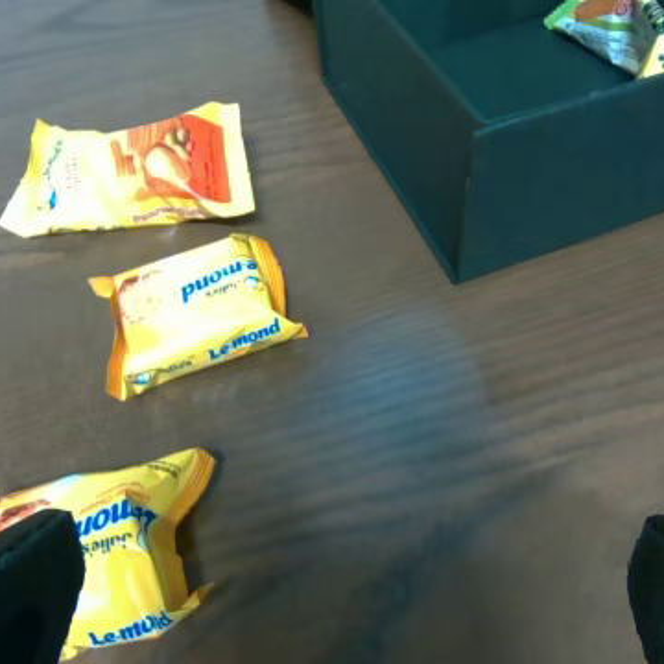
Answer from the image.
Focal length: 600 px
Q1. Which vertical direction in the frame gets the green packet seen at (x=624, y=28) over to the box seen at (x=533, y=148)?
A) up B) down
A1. B)

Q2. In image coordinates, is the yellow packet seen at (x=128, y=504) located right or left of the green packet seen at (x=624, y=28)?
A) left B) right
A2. A)

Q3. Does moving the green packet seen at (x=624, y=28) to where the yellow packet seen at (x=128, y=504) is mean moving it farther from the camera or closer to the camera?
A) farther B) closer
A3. B)

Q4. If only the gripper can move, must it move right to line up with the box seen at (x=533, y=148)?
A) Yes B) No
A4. A)

